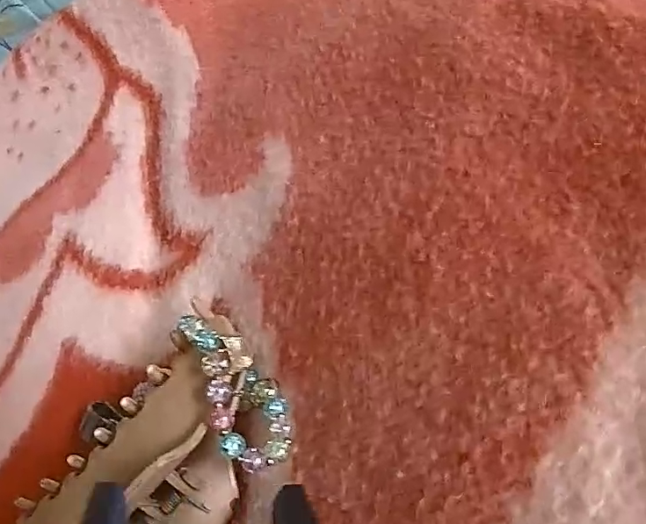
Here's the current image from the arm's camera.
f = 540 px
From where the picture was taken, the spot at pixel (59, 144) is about 0.358 m away.
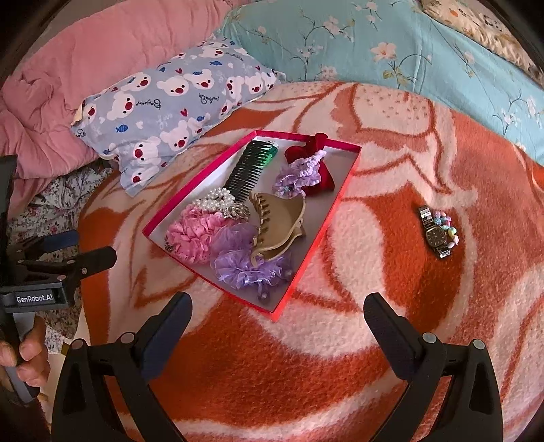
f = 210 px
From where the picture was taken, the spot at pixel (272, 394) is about 0.140 m away.
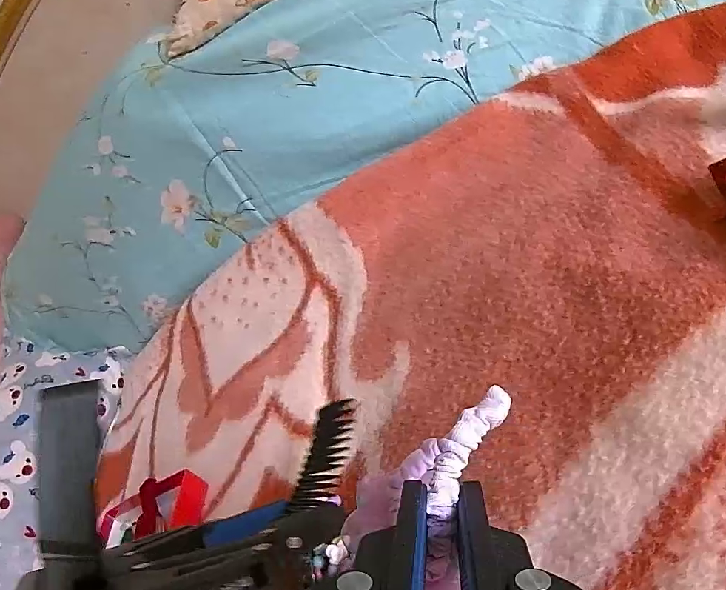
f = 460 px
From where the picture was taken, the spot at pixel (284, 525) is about 0.194 m away.
